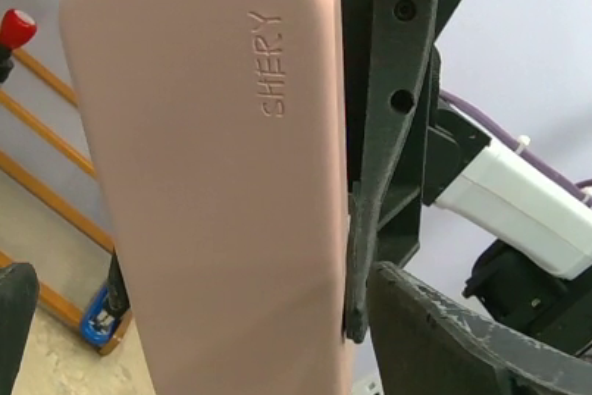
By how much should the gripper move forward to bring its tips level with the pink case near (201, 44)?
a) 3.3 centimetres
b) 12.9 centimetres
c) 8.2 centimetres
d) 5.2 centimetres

a

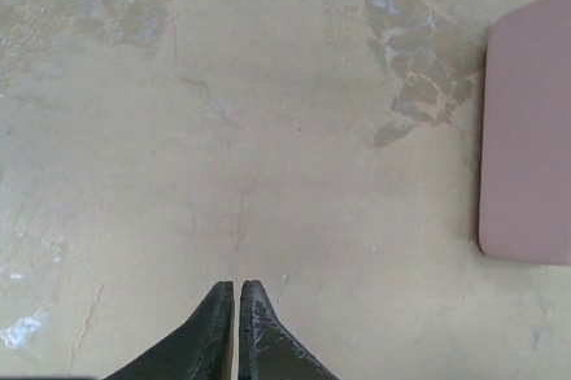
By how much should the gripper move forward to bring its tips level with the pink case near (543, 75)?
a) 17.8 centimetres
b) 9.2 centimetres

a

